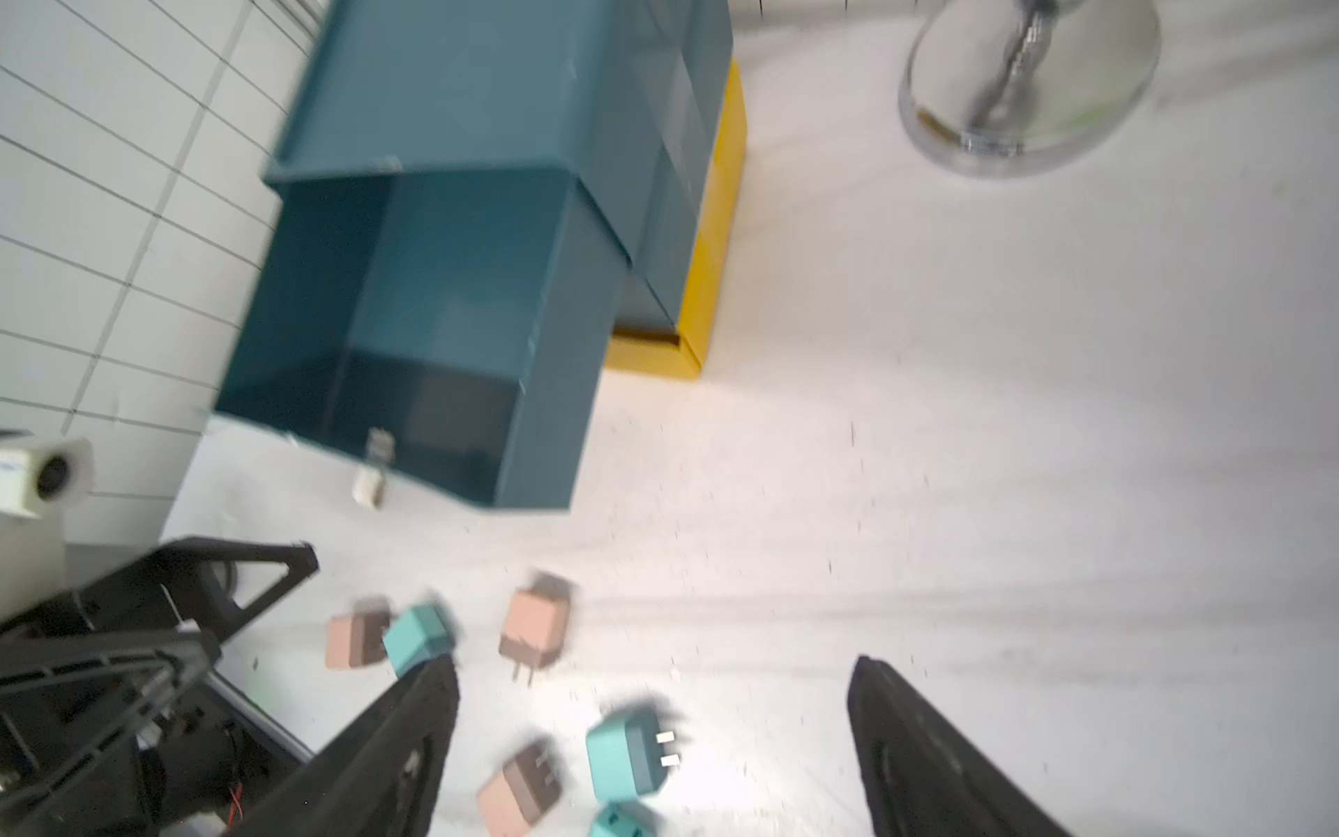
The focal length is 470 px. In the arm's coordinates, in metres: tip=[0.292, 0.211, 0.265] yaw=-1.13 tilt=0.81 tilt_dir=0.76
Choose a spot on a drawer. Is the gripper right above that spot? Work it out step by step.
Drawer: pixel (448, 304)
Going straight down, the gripper lands at: (771, 607)
Offset right in the image ~ -0.152 m
Offset up in the image ~ 0.154 m
Image right, in the arm's axes = (cos(yaw), sin(yaw)) = (cos(-1.13), sin(-1.13)) = (0.427, -0.904)
Image up, in the arm's axes = (-sin(yaw), cos(yaw)) = (0.904, 0.427)
Move = offset right * image right + offset up * image up = -0.152 * (0.427, -0.904) + 0.154 * (0.904, 0.427) = (0.074, 0.203) m
Target = tip + move = (0.292, 0.211) + (0.074, 0.203) = (0.366, 0.414) m
Distance to move = sqrt(0.074**2 + 0.203**2) = 0.216 m
Lined up (within 0.02 m)? 0.216 >= 0.02, so no
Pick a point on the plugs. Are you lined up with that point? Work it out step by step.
Plugs: pixel (535, 628)
Going straight down, the gripper lands at: (771, 607)
Offset right in the image ~ -0.170 m
Offset up in the image ~ -0.017 m
Image right, in the arm's axes = (cos(yaw), sin(yaw)) = (cos(-1.13), sin(-1.13)) = (0.427, -0.904)
Image up, in the arm's axes = (-sin(yaw), cos(yaw)) = (0.904, 0.427)
Move = offset right * image right + offset up * image up = -0.170 * (0.427, -0.904) + (-0.017) * (0.904, 0.427) = (-0.088, 0.146) m
Target = tip + move = (0.292, 0.211) + (-0.088, 0.146) = (0.204, 0.357) m
Distance to move = sqrt((-0.088)**2 + 0.146**2) = 0.170 m
Lined up (within 0.02 m)? 0.170 >= 0.02, so no
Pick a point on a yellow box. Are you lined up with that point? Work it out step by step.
Yellow box: pixel (718, 216)
Going straight down, the gripper lands at: (771, 607)
Offset right in the image ~ -0.017 m
Offset up in the image ~ 0.260 m
Image right, in the arm's axes = (cos(yaw), sin(yaw)) = (cos(-1.13), sin(-1.13)) = (0.427, -0.904)
Image up, in the arm's axes = (-sin(yaw), cos(yaw)) = (0.904, 0.427)
Move = offset right * image right + offset up * image up = -0.017 * (0.427, -0.904) + 0.260 * (0.904, 0.427) = (0.228, 0.126) m
Target = tip + move = (0.292, 0.211) + (0.228, 0.126) = (0.520, 0.337) m
Distance to move = sqrt(0.228**2 + 0.126**2) = 0.260 m
Lined up (within 0.02 m)? 0.260 >= 0.02, so no
